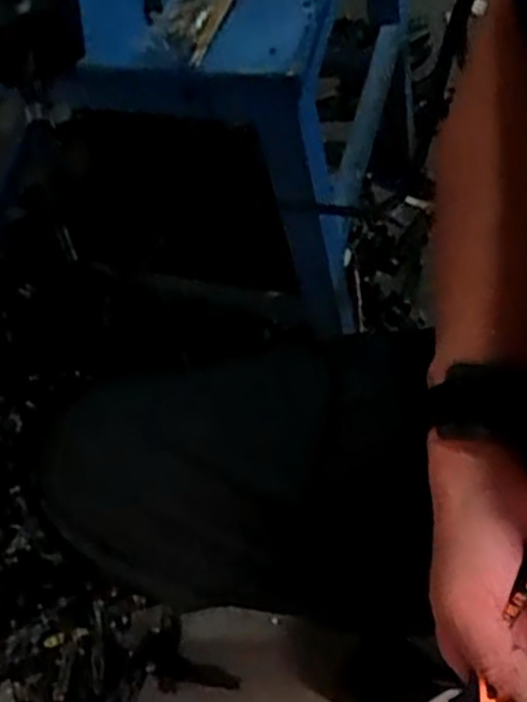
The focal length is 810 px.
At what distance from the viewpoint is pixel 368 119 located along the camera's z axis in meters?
0.844

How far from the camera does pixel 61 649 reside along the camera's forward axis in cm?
83.8

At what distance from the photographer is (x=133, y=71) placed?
2.111 feet

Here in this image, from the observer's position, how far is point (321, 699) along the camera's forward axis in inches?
29.82

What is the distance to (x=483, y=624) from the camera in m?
0.326

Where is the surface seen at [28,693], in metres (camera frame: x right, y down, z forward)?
(-0.241, 0.356, 0.819)

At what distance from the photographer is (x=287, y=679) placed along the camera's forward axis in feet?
2.545

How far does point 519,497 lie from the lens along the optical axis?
0.355m

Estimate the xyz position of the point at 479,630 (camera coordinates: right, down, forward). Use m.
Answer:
(0.094, 0.121, 0.325)

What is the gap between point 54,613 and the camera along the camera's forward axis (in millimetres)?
848

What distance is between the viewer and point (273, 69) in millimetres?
621

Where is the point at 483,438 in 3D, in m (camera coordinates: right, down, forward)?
(0.102, 0.041, 0.362)
